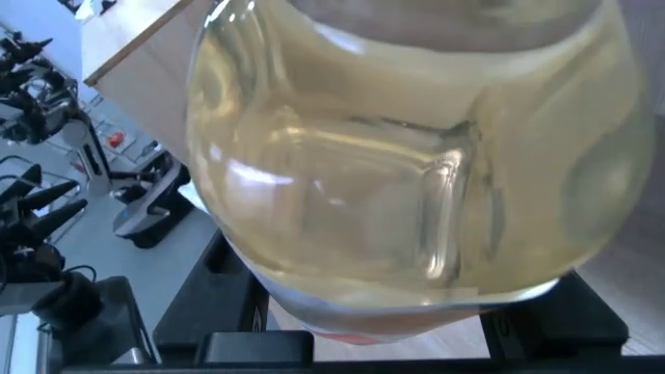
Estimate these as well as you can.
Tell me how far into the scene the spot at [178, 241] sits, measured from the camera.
1882 mm

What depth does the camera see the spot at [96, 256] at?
2171 mm

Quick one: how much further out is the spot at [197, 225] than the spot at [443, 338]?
1560 mm

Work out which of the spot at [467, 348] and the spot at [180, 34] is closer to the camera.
the spot at [467, 348]

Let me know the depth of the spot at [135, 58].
718 mm

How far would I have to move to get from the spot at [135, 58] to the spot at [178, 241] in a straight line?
1372 mm

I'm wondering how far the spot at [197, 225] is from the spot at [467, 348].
1800 mm

